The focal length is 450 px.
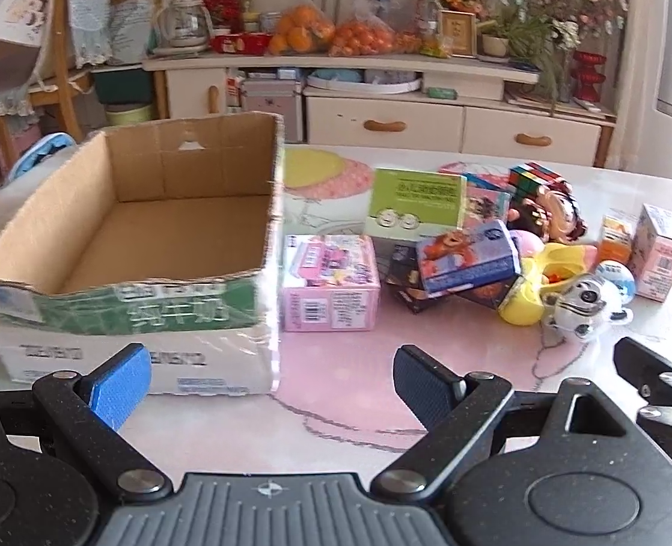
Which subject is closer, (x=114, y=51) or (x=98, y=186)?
(x=98, y=186)

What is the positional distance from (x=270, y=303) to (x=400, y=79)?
138.4cm

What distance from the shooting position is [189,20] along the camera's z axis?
137.0 cm

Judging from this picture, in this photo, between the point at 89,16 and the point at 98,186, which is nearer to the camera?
the point at 98,186

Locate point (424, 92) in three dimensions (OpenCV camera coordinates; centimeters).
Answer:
(31.0, -59.4, 140.2)

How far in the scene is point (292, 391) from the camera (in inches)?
11.56

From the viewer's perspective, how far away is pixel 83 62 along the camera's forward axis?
1.315 m

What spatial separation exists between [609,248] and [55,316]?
465 mm

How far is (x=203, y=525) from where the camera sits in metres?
0.052

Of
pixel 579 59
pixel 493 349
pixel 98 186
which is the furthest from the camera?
pixel 579 59

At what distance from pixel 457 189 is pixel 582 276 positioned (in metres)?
0.132

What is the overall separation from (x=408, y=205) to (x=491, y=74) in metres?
1.176

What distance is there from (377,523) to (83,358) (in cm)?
24.8

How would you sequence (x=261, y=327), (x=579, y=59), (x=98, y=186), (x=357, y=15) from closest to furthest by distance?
1. (x=261, y=327)
2. (x=98, y=186)
3. (x=357, y=15)
4. (x=579, y=59)

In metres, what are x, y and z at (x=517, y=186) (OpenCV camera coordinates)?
(0.207, -0.093, 0.472)

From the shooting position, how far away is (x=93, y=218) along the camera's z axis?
420mm

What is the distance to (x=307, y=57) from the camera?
1312 millimetres

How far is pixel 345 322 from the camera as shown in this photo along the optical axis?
33.3cm

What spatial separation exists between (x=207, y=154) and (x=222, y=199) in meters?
0.055

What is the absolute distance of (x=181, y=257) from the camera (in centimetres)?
40.2

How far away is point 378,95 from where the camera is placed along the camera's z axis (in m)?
1.389

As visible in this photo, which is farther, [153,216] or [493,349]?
[153,216]

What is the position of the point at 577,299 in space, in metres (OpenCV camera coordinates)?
(0.184, 0.023, 0.305)
